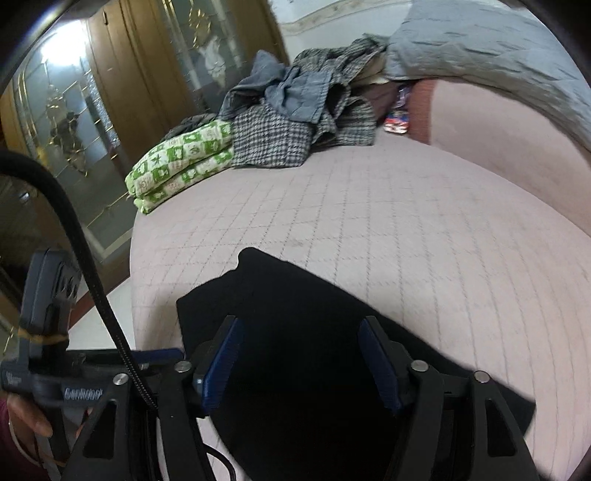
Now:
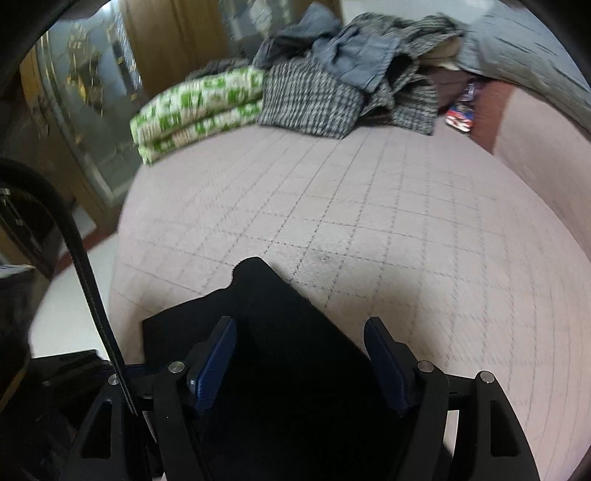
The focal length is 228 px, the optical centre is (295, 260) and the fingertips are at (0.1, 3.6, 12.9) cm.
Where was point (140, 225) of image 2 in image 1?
[155, 255]
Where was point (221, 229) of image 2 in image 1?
[222, 243]
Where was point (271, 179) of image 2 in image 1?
[252, 205]
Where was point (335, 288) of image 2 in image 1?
[309, 259]
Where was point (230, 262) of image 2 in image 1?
[233, 260]
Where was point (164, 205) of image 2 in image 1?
[171, 238]
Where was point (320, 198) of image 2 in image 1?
[290, 209]
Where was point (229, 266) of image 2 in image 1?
[234, 262]
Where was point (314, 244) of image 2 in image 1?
[290, 237]
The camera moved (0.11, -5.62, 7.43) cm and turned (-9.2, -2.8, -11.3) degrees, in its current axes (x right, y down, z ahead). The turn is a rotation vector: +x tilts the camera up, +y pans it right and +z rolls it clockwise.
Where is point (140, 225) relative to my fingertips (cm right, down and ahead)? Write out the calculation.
In image 1: (155, 255)
Lens distortion: too large to triangulate
Estimated depth ≈ 25.5 cm
Right of the camera ≈ -21.0 cm
Down from the camera ≈ -4.7 cm
Offset = (right, down, depth) − fingertips = (-21.0, -4.7, 25.5) − (0.1, 3.6, 12.9) = (-21.1, -8.3, 12.6) cm
Between the fingers? no
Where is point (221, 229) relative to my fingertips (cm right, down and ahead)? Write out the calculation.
In image 1: (222, 243)
Lens distortion: small
Without the rotation = (222, 243) rotated by (9.2, 2.8, 11.3) degrees = (240, 193)
Disparity in y = 193 − 229 = -36 px
Pixels from centre = 193 − 260 = -67 px
Depth = (focal length × move down − pixels from centre × move ahead) / disparity = (228 × (-5.62) − (-67) × 7.43) / (-36) = (-1281.36 − (-497.81)) / (-36) = -783.55 / (-36) = 21.8 cm
Right of the camera ≈ -7.4 cm
Down from the camera ≈ -3.1 cm
Offset = (right, down, depth) − fingertips = (-7.4, -3.1, 21.8) − (0.1, 3.6, 12.9) = (-7.5, -6.7, 8.9) cm
Between the fingers? no
